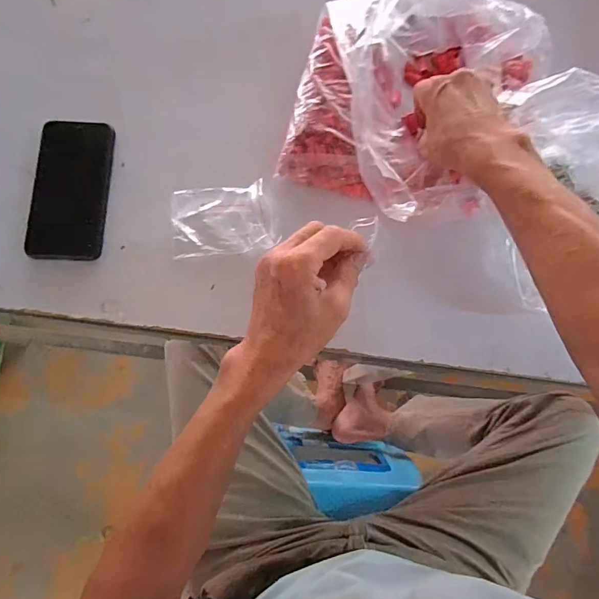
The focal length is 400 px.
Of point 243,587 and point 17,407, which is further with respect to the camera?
point 17,407

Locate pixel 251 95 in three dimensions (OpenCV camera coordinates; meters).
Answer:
(-0.082, -0.353, 0.741)

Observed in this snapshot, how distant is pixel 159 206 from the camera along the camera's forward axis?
0.477 meters

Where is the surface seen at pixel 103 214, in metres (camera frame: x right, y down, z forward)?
(-0.210, -0.089, 0.449)

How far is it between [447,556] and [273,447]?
26.5 cm

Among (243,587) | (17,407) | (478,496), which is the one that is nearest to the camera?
(243,587)

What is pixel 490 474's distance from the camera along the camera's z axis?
1.716 ft

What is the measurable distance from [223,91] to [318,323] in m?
0.568

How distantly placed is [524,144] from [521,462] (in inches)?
15.93

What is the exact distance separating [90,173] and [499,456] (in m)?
0.642

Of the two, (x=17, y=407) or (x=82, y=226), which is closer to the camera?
(x=82, y=226)

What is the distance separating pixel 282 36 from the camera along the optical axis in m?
0.719

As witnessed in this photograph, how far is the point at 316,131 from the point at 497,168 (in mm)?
202

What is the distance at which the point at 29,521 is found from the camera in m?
1.235

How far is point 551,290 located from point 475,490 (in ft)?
1.144

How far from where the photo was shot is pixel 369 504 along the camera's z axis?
583 mm

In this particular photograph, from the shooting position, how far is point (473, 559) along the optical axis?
47.7 cm

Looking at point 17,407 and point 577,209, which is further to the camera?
point 17,407

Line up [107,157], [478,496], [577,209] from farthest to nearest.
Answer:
[478,496], [107,157], [577,209]

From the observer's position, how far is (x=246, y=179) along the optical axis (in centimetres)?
78.0

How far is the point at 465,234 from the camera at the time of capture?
42.8cm

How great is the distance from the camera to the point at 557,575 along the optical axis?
1.657ft

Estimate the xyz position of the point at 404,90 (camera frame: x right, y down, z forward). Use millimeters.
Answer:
(125, -243, 494)
